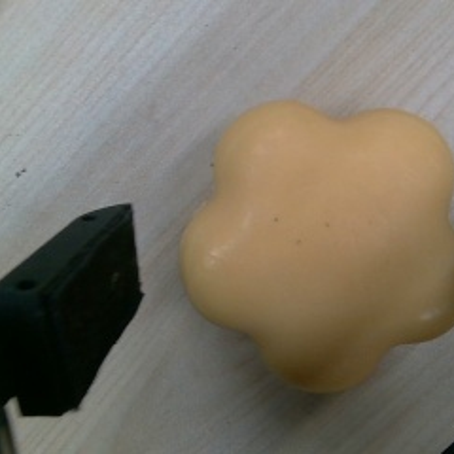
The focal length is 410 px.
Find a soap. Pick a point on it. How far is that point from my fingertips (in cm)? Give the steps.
Where the fingertips would meet: pixel (312, 234), depth ≈ 11.2 cm
Soap: pixel (324, 260), depth ≈ 8.2 cm
Ahead = object depth - fingertip depth = 8.2 - 11.2 = -3.0 cm
Right of the fingertips ≈ 0.0 cm
Down from the fingertips ≈ 0.5 cm
Distance = √(ahead² + right² + down²) = √((-3.0)² + 0.0² + 0.5²) = 3.0 cm
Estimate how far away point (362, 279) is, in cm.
8.3
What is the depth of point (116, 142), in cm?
11.4
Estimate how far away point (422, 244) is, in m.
0.083
